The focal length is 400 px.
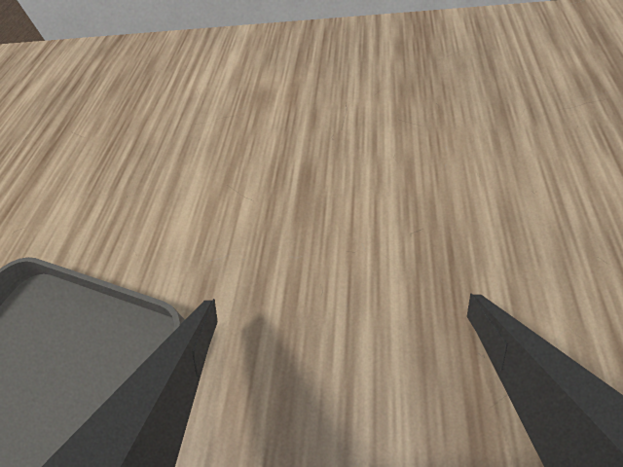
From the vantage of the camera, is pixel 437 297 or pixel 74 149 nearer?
pixel 437 297

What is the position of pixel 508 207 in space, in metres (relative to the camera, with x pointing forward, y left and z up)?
(0.175, -0.086, 0.011)

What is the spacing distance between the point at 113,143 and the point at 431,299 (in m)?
0.197

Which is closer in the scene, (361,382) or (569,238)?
(361,382)

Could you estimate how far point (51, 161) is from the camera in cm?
23.3

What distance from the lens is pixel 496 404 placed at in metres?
0.131

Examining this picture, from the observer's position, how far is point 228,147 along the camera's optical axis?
220mm

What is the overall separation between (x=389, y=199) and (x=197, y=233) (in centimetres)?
9.1

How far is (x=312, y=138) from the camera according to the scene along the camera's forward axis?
21.6cm

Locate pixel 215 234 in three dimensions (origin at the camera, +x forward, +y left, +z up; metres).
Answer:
(0.186, 0.045, -0.001)

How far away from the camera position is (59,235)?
0.651 feet

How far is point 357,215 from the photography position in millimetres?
183

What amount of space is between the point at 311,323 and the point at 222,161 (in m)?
0.106

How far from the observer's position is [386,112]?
0.221 meters

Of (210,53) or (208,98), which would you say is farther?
(210,53)

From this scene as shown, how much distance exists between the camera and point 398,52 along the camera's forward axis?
0.826 ft

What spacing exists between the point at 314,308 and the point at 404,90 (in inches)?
5.57
